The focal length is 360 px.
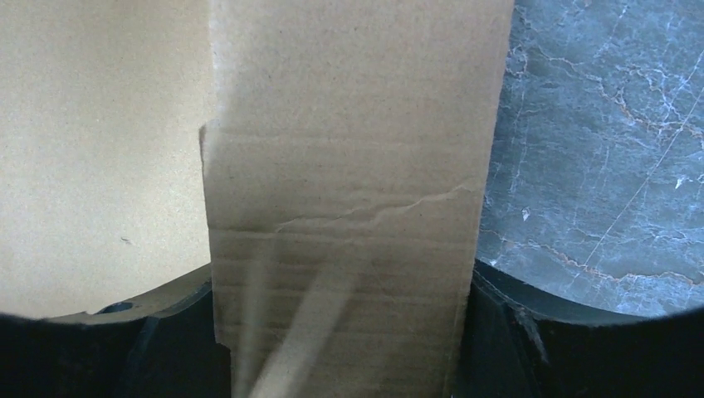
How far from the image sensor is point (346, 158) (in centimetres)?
7.7

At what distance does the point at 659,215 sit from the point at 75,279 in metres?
0.262

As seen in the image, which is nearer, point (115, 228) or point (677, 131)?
point (677, 131)

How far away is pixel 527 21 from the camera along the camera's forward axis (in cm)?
12.9

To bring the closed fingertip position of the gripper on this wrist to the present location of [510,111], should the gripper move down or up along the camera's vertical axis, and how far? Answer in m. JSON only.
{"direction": "up", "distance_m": 0.051}

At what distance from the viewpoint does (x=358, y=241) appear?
0.082 meters

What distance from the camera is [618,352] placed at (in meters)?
0.047

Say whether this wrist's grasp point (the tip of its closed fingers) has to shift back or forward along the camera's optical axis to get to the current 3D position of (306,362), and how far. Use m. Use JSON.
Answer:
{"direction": "back", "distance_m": 0.059}

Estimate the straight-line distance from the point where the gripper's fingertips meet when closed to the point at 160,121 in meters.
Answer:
0.093

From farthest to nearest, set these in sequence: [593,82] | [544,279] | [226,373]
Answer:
[544,279], [593,82], [226,373]

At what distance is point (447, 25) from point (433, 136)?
22mm

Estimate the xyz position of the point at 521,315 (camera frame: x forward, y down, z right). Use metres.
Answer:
(0.068, 0.022, 0.033)

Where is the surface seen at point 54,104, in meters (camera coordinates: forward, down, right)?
(0.154, -0.041, -0.128)

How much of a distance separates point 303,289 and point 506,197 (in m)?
0.098

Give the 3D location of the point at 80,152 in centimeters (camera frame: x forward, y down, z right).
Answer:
(15.8, -2.1, -12.0)

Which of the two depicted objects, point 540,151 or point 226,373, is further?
point 540,151

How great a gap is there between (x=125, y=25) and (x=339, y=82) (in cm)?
12.2

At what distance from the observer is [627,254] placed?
0.479ft

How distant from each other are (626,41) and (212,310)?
16.2cm

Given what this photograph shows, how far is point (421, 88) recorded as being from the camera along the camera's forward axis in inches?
2.86

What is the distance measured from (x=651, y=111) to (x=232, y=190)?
151 millimetres

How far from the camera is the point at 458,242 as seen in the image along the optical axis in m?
0.083

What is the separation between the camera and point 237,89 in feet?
0.236

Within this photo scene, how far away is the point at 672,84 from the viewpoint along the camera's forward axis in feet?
0.424

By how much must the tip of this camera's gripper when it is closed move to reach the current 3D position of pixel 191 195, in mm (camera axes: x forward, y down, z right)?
(9, -19, -69)

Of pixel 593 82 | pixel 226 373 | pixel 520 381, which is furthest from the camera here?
pixel 593 82

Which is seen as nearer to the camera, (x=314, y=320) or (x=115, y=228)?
(x=314, y=320)
